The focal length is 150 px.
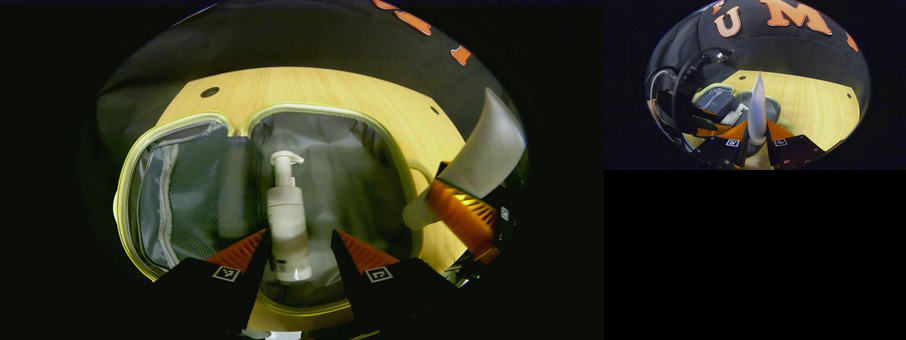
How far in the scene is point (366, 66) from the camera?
36.5 centimetres
